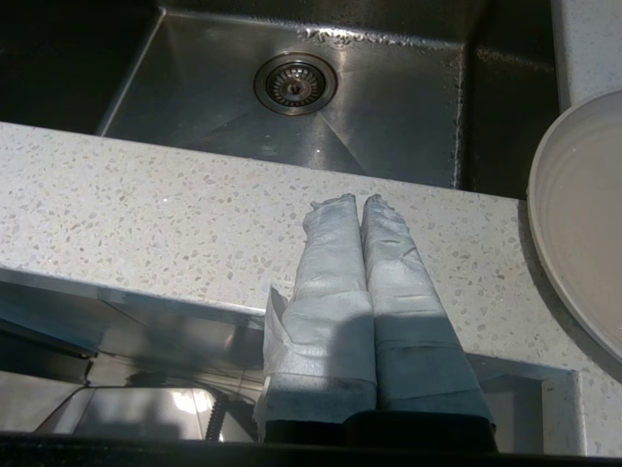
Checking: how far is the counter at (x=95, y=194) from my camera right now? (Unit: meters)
0.268 m
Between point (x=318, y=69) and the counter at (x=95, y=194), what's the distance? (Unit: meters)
0.430 m
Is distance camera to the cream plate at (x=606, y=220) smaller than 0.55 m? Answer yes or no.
yes
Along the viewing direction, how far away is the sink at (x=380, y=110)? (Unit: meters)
0.577 m
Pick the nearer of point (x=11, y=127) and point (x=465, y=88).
point (x=11, y=127)
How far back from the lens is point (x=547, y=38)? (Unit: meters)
0.356 m
